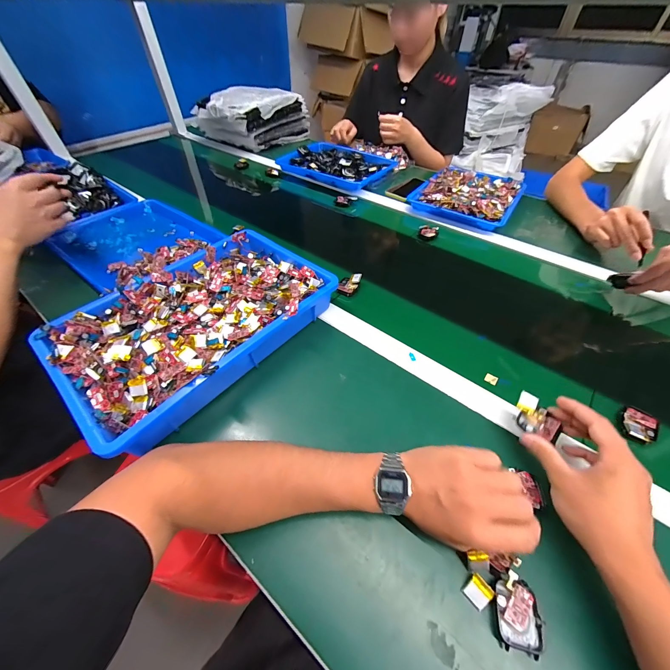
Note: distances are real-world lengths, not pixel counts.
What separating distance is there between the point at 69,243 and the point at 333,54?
6.169 feet

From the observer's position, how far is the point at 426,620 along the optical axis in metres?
0.251

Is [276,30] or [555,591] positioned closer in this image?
[555,591]

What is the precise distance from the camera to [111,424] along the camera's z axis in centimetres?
31.2

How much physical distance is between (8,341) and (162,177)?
3.292 ft

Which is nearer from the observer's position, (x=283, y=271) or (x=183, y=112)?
(x=283, y=271)

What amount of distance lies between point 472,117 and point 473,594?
1569 mm

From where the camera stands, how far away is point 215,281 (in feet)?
1.514

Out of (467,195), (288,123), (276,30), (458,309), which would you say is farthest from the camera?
(276,30)

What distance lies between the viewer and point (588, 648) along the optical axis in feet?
0.775

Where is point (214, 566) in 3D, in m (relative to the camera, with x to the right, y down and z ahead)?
(-0.248, 0.478, 0.584)

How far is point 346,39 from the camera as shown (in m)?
1.541

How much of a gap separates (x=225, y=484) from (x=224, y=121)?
43.56 inches

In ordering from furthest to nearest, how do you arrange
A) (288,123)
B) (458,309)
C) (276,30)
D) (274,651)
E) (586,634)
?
(276,30) → (458,309) → (288,123) → (274,651) → (586,634)

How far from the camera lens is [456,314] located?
4.384 feet

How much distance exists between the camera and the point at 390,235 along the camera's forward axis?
3.971 feet

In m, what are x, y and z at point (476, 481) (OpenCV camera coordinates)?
(0.122, 0.126, 0.244)

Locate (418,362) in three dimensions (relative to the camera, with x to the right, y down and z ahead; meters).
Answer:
(0.126, 0.042, 0.427)

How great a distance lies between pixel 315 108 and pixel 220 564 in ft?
8.155

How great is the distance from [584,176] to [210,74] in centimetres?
142.6

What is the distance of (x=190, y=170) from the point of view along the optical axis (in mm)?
1206

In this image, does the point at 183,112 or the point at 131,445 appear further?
the point at 183,112

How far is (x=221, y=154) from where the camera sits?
3.451ft
